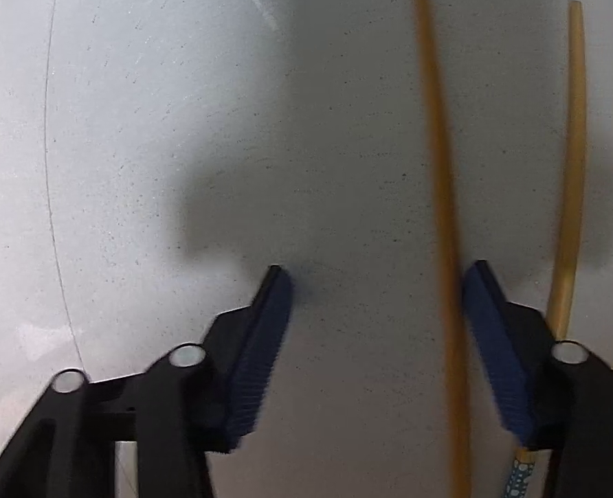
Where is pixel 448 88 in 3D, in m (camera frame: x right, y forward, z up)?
(0.037, 0.103, 0.043)

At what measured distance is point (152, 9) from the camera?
0.370 feet

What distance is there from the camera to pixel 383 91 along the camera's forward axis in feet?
0.347

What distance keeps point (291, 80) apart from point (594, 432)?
0.108 m

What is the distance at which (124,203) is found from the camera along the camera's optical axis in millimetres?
125

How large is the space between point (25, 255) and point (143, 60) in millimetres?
87

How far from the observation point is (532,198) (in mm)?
104

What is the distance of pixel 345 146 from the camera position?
0.361 feet

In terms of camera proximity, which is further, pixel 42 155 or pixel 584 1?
pixel 42 155

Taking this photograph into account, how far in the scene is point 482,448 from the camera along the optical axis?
0.392 ft

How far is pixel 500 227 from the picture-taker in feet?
0.351

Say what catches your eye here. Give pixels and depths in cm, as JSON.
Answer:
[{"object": "orange chopstick", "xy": [438, 165], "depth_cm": 10.7}, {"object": "white round table", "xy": [140, 137], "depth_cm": 12.0}]

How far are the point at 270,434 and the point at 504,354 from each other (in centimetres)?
8.3

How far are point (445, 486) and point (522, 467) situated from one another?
2.7 cm

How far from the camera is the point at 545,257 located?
0.106 m

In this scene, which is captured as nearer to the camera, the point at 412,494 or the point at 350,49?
the point at 350,49

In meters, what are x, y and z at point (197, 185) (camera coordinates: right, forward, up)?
(-0.032, 0.119, 0.017)
